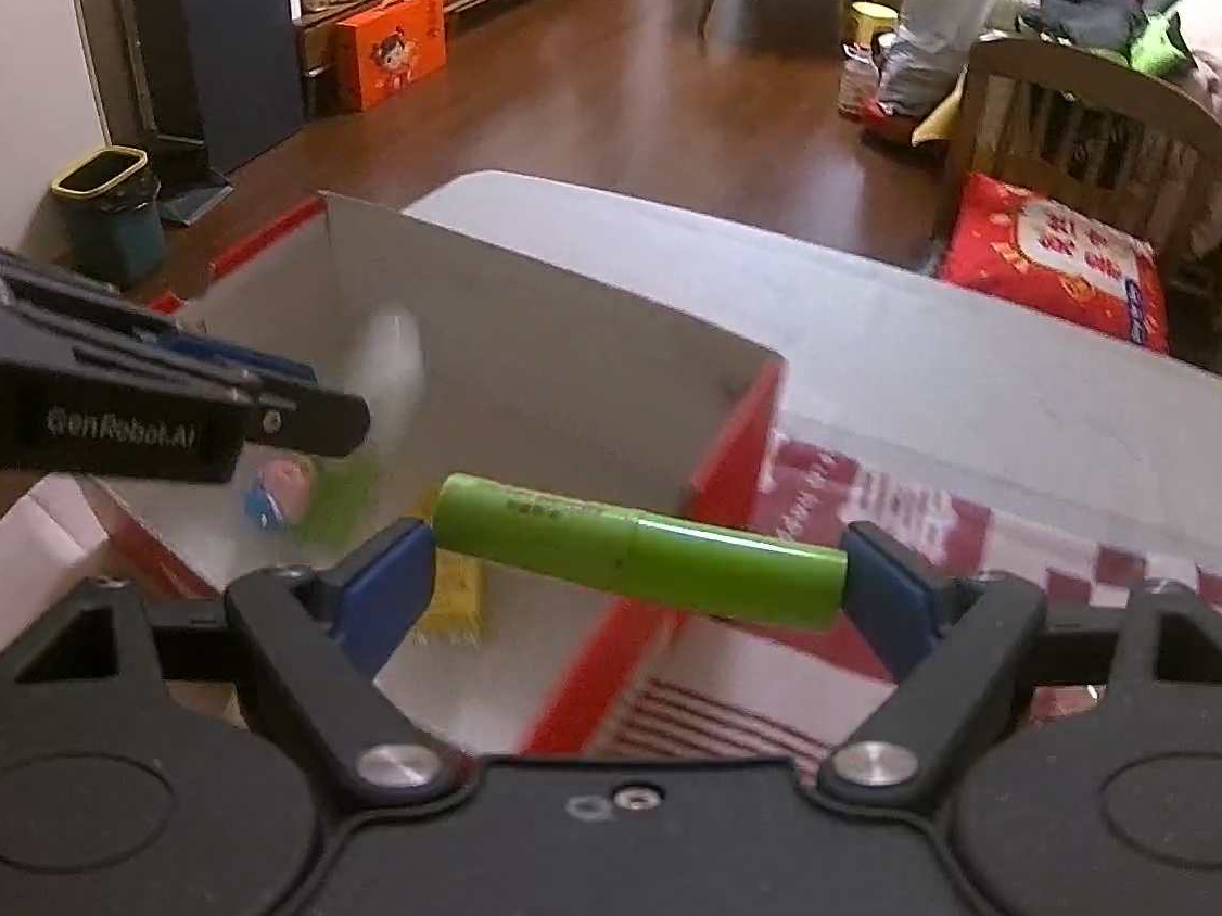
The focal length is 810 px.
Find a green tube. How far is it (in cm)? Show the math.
Position in the image: (689, 565)
Edges: (433, 514), (841, 595)
Span in pixels = √((841 − 433)² + (595 − 514)²) = 416 px
Real span ≈ 7.1 cm
Distance from the camera = focal length × real span ÷ span in pixels = 810 × 7.1 ÷ 416 = 13.8 cm
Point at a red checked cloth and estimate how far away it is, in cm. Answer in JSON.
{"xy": [725, 688], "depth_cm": 33.2}
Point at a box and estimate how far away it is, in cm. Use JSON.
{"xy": [387, 47], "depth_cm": 250.4}
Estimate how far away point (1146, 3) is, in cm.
225.5
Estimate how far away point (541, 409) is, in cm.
43.8
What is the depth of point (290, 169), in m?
2.181
